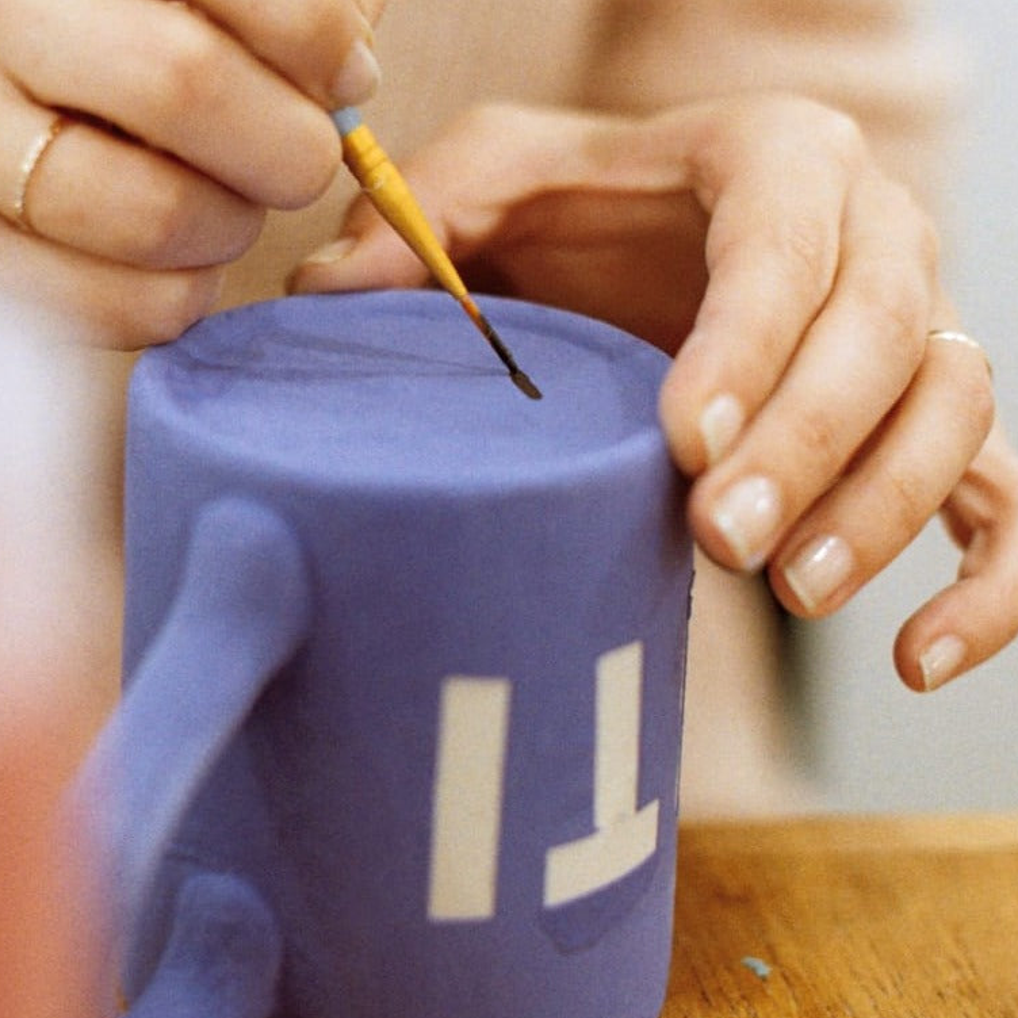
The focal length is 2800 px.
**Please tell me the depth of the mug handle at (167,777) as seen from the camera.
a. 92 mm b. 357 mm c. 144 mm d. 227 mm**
b

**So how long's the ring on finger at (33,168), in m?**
0.019 m

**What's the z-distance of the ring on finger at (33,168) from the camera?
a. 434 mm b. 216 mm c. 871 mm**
a

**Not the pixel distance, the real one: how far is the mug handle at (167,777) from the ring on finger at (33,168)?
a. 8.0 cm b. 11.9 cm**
b

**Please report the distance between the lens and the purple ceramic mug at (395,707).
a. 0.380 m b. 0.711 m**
a

